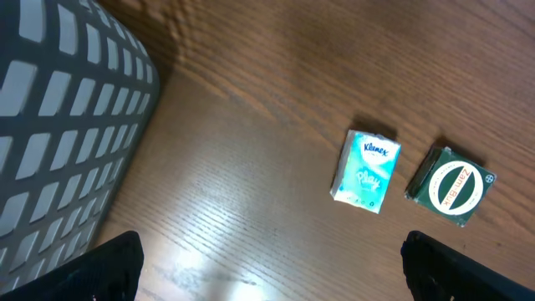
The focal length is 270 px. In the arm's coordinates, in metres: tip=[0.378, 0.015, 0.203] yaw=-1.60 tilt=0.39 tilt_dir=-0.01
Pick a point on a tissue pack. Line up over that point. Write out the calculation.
Tissue pack: pixel (366, 170)
Going straight down, the gripper lands at: (270, 167)
Gap right in the picture: about 0.097 m
Gap up in the picture: about 0.002 m
Picture right, in the arm's axes = (cos(yaw), sin(yaw)) = (cos(-1.60), sin(-1.60)) = (-0.029, -1.000)
Picture up, in the arm's axes = (-sin(yaw), cos(yaw)) = (1.000, -0.029)
Move = gap right * picture right + gap up * picture up = 0.097 * (-0.029, -1.000) + 0.002 * (1.000, -0.029) = (-0.001, -0.097) m
Target = tip + move = (0.378, 0.015) + (-0.001, -0.097) = (0.377, -0.082) m
Length of the move = sqrt((-0.001)^2 + (-0.097)^2) = 0.097 m
Lined up before the move (within 0.02 m)? 0.097 >= 0.02, so no
